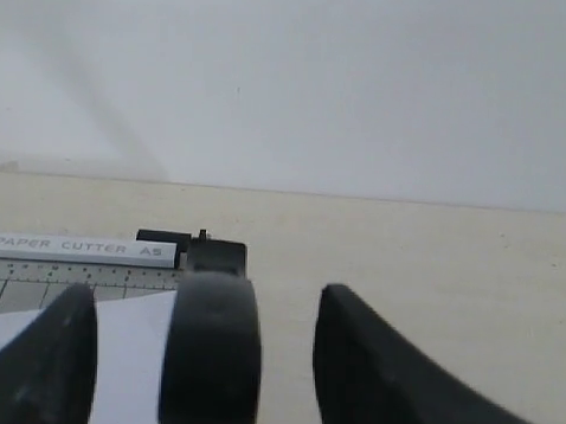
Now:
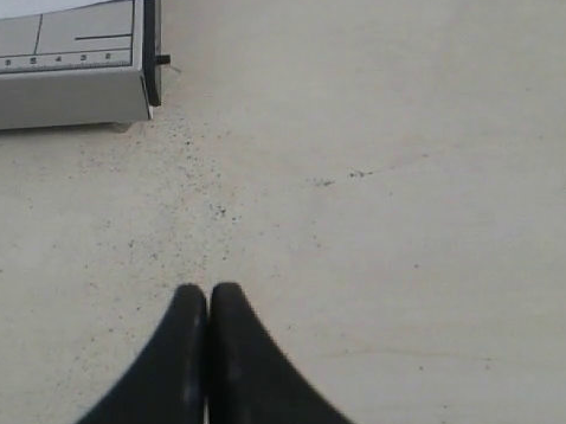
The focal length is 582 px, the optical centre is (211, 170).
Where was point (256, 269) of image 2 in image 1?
out of view
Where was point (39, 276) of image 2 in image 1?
out of view
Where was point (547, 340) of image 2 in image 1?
out of view
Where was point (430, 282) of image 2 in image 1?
out of view
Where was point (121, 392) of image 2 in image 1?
on the gripper
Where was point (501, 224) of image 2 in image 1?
out of view
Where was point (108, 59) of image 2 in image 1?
out of view
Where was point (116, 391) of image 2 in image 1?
on the gripper
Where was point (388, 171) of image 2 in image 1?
out of view
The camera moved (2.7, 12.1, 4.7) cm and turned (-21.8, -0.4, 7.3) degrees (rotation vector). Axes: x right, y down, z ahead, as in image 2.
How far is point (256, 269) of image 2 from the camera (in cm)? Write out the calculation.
In image 1: out of view, so can't triangulate
Depth ≈ 21.8 cm
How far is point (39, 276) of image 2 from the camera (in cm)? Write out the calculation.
In image 1: out of view, so can't triangulate
Depth ≈ 22.2 cm
